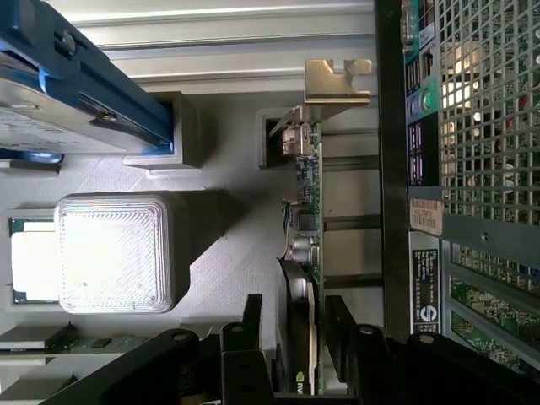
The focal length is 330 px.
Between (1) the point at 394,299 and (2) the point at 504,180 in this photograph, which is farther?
(1) the point at 394,299

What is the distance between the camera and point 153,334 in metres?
0.218

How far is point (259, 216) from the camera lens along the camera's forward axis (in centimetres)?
21.7

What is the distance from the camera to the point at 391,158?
0.200 metres

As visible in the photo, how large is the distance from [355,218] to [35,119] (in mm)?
178

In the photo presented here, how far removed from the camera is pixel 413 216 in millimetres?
194

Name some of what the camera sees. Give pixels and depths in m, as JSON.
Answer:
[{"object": "gpu", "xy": [305, 211], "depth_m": 0.149}, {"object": "silver bracket", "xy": [334, 85], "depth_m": 0.093}]

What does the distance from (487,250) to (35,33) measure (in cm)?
15.8

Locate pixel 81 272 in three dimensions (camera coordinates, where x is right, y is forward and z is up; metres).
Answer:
(-0.044, 0.077, -0.015)

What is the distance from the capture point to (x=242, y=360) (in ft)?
0.285

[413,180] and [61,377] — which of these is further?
[61,377]

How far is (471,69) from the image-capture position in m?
0.133

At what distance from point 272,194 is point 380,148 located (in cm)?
7.3

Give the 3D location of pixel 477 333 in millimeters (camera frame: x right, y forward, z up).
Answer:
(127, 201, -78)

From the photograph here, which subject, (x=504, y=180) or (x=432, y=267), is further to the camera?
(x=432, y=267)

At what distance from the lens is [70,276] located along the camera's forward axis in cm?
7.7

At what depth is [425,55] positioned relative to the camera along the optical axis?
0.170 meters

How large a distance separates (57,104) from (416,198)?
0.176m
